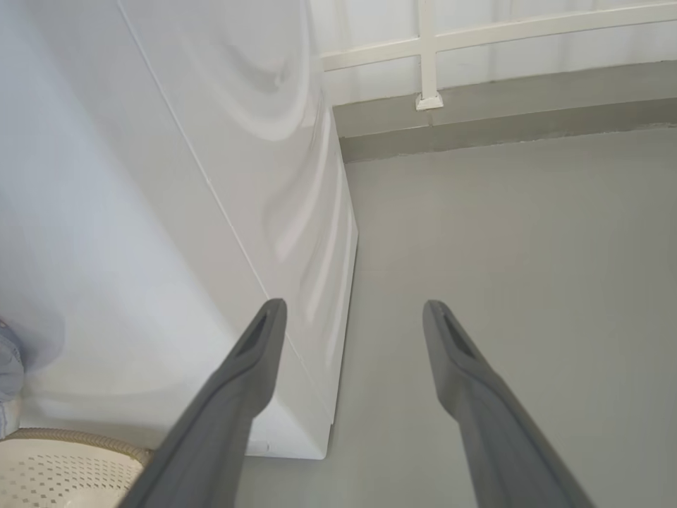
Operator: Point x=569, y=34 is how far from the camera? Reply in plain English.
Robot: The z-distance from the camera to point x=569, y=34 is 60.5cm.
Operator: Tell me how far into the scene point x=194, y=176 sits, measured from the camera. Reply in plain English.
Robot: By my estimate, point x=194, y=176 is 15.4cm from the camera.
Operator: I want to know how far point x=151, y=169 is from the camera. Reply in plain English.
Robot: The depth of point x=151, y=169 is 13.0cm.
Operator: What's the camera depth reading for point x=272, y=71? Reply in plain English.
Robot: From where the picture was taken, point x=272, y=71 is about 24.2cm away.
